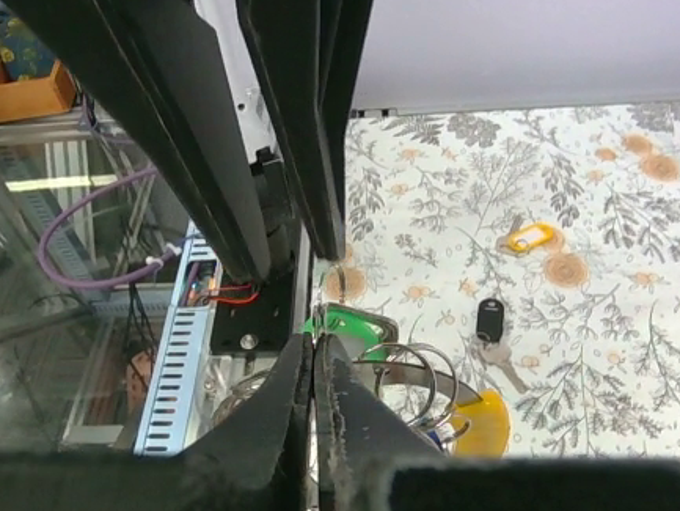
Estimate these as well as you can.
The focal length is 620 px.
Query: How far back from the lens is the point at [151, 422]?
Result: 0.493 meters
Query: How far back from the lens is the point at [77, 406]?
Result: 0.510 meters
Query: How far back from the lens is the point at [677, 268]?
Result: 0.559 meters
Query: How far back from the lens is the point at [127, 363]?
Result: 0.534 meters
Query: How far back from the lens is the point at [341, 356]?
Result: 0.128 meters
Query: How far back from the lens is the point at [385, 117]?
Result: 0.738 meters
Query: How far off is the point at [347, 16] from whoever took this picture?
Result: 0.151 meters
